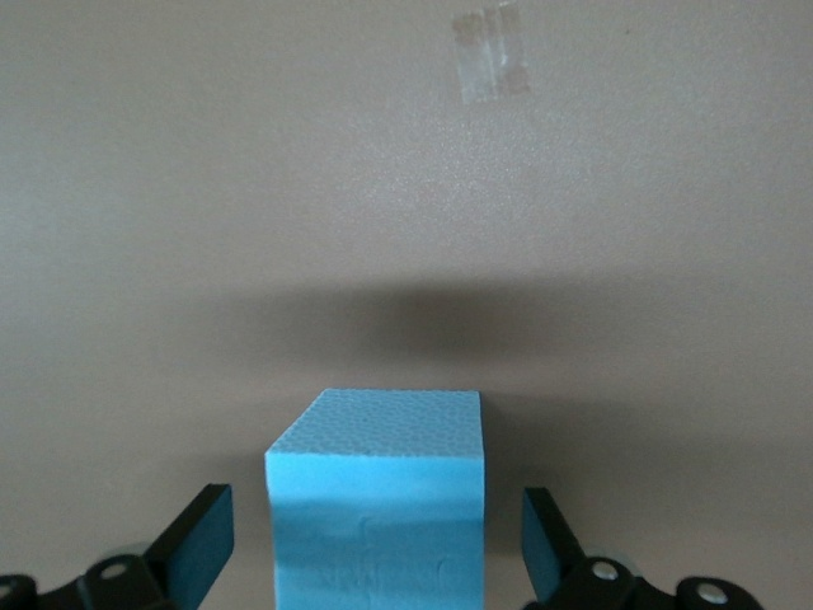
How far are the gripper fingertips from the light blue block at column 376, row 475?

0.044m

